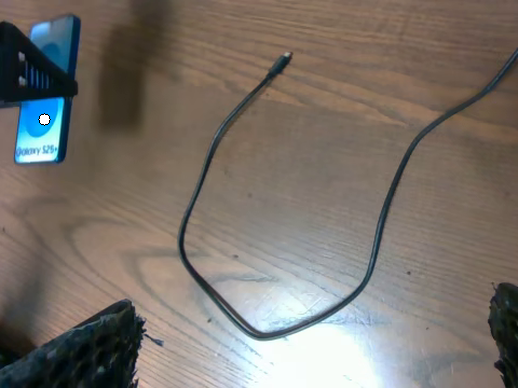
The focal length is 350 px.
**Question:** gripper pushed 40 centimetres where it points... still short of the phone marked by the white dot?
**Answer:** Nope

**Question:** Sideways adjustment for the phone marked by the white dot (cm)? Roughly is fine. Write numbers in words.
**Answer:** Left twenty-six centimetres

